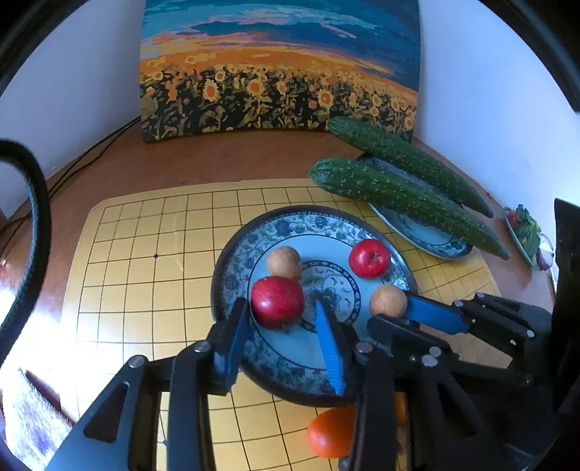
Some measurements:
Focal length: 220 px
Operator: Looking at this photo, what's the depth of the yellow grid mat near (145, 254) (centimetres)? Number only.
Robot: 15.2
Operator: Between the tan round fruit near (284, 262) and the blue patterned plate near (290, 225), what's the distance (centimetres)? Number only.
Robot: 4.8
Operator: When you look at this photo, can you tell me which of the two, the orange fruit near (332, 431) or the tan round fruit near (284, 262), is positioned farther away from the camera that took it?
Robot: tan round fruit
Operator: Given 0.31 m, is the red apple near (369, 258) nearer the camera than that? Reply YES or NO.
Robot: YES.
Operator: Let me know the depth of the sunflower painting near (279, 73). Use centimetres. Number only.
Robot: 24.6
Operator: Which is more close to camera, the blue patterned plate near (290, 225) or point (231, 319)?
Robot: point (231, 319)
